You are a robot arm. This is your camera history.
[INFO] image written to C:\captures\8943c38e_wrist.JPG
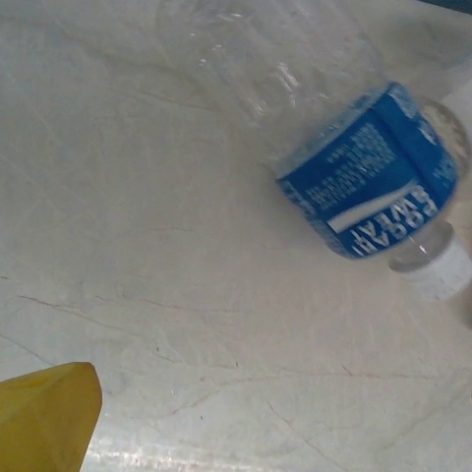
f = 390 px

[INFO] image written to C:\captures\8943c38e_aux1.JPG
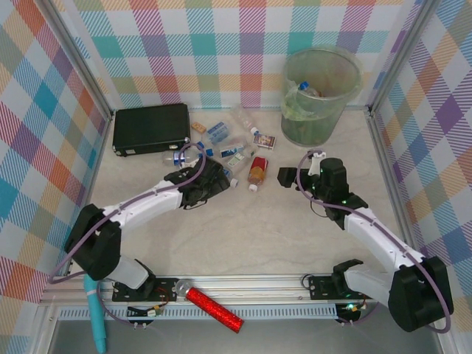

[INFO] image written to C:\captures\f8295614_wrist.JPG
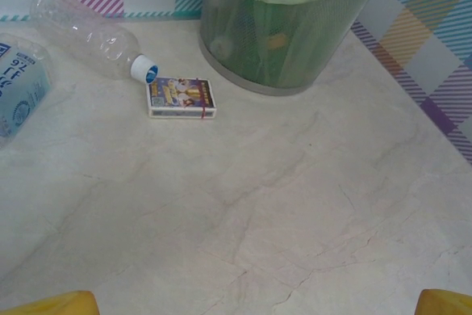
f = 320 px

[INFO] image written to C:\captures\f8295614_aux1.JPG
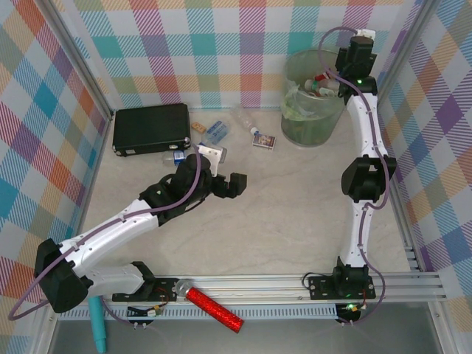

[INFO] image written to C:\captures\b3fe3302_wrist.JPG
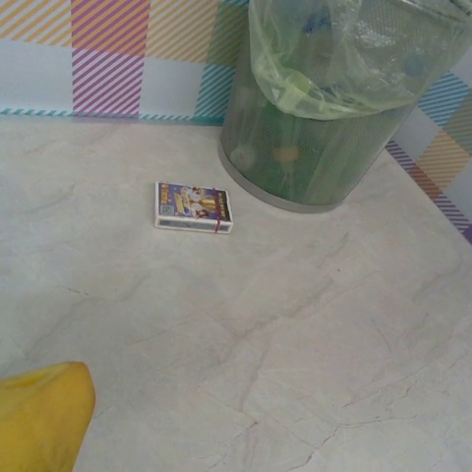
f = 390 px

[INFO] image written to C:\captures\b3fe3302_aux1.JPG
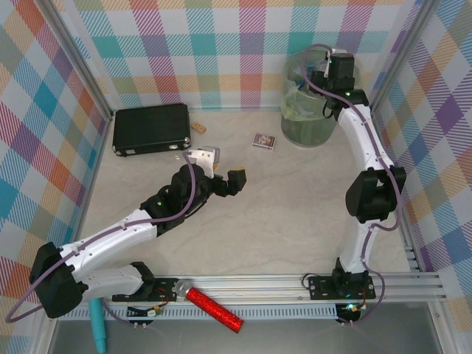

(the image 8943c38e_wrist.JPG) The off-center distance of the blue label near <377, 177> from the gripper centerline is three centimetres to the right.
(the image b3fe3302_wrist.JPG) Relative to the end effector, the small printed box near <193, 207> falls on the left.
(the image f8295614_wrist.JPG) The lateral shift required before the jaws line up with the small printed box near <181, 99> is nine centimetres to the left.
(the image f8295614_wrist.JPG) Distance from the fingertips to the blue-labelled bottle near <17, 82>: thirty-six centimetres.
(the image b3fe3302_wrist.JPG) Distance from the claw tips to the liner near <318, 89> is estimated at thirty-six centimetres.
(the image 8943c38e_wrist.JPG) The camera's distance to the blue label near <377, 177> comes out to thirteen centimetres.
